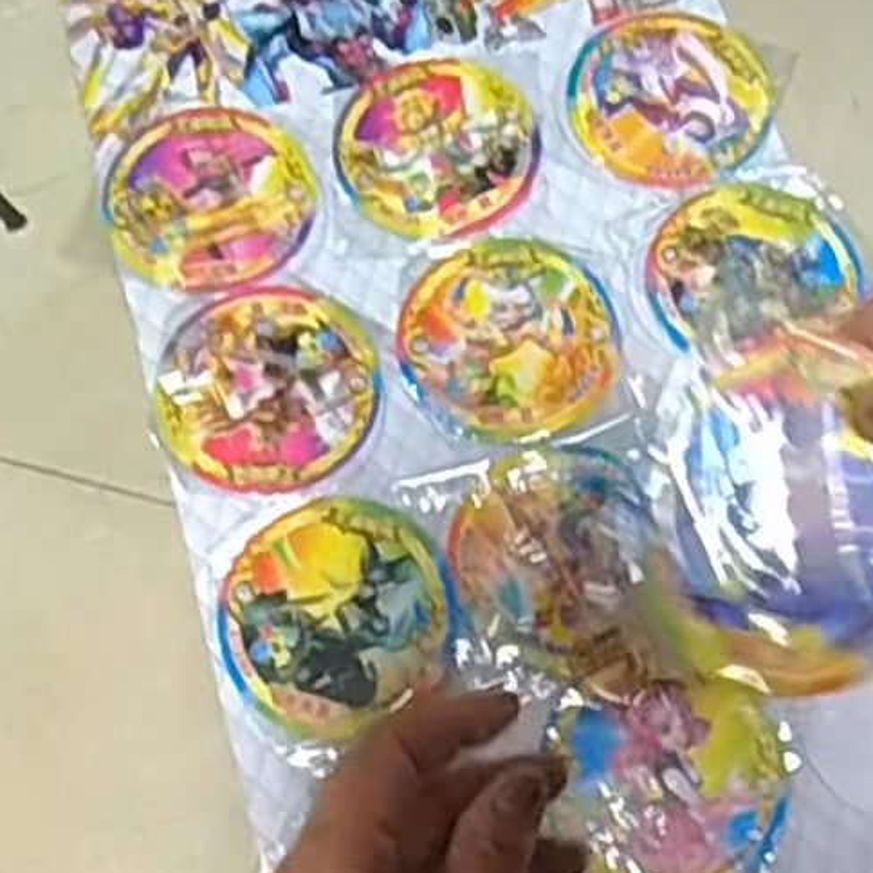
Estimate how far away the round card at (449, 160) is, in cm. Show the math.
Endpoints: (333, 149), (540, 149)
True size ≈ 9.9 cm
Size in pixels = 540 - 333 = 207 px
Focal length ≈ 1300 px
Distance from the camera = focal length · true size / size in pixels = 1300 · 9.9 / 207 = 62.2 cm
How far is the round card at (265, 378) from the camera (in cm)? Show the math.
Endpoints: (150, 390), (380, 390)
True size ≈ 10.2 cm
Size in pixels = 380 - 150 = 230 px
Distance from the camera = focal length · true size / size in pixels = 1300 · 10.2 / 230 = 57.7 cm
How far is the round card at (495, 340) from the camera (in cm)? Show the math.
Endpoints: (395, 340), (620, 340)
True size ≈ 10.0 cm
Size in pixels = 620 - 395 = 225 px
Distance from the camera = focal length · true size / size in pixels = 1300 · 10.0 / 225 = 57.8 cm
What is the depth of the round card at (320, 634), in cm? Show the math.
Endpoints: (334, 495), (334, 744)
True size ≈ 10.3 cm
Size in pixels = 744 - 495 = 249 px
Distance from the camera = focal length · true size / size in pixels = 1300 · 10.3 / 249 = 53.8 cm
